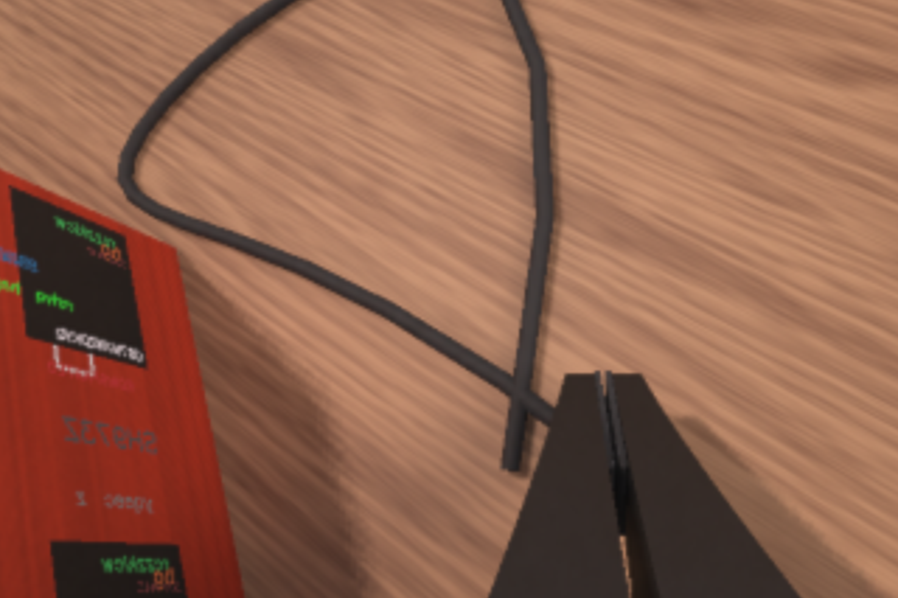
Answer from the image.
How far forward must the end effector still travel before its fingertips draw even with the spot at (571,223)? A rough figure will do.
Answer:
33mm.
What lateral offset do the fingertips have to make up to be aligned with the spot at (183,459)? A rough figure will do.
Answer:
Left: 80mm.
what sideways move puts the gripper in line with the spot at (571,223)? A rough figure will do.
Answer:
Left: 4mm.
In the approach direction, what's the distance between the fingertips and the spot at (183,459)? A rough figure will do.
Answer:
20mm.
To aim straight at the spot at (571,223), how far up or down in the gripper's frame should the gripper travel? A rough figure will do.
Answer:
Up: 22mm.
